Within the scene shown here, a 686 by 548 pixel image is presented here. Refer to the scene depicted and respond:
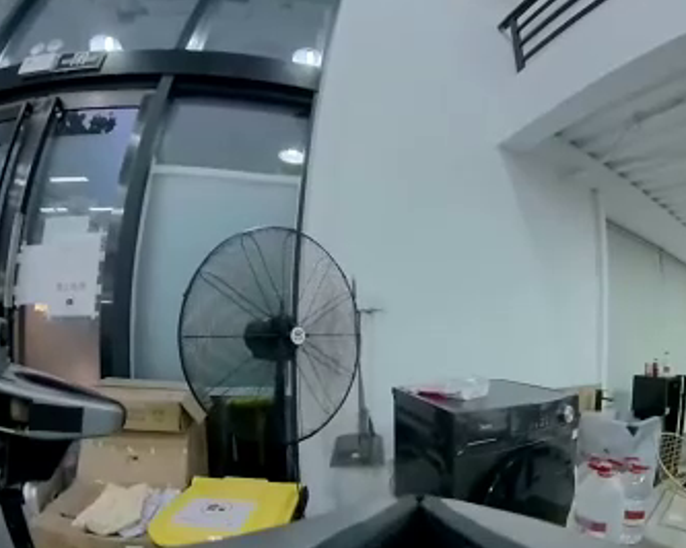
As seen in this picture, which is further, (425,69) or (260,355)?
(425,69)

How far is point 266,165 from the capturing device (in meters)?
1.968

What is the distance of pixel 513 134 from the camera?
1.834 metres

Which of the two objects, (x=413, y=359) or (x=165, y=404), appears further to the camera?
(x=413, y=359)

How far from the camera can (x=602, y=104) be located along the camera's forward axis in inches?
52.06

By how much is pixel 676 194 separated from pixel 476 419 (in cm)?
358.8

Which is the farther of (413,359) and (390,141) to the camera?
(390,141)

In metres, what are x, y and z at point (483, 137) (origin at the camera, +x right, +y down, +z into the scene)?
(0.901, -0.977, 1.970)

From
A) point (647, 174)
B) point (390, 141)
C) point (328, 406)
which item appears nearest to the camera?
point (328, 406)

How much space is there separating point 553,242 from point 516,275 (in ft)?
1.673

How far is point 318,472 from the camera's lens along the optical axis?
52.32 inches

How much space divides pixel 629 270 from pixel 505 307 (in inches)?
84.63

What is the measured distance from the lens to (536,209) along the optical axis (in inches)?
78.59

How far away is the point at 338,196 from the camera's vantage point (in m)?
1.640

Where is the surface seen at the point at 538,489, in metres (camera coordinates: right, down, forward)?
(0.663, 0.741, 0.767)

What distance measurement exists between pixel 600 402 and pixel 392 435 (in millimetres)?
1772

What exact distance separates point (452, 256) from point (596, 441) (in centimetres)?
164.9

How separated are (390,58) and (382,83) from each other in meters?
0.235

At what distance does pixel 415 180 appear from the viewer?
69.68 inches

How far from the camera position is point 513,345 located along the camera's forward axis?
175.0 centimetres

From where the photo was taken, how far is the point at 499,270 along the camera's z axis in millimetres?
1816

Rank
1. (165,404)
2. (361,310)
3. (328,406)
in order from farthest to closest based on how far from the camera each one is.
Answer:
1. (361,310)
2. (328,406)
3. (165,404)

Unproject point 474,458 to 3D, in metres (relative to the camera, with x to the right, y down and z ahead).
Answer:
(0.376, 0.541, 0.751)
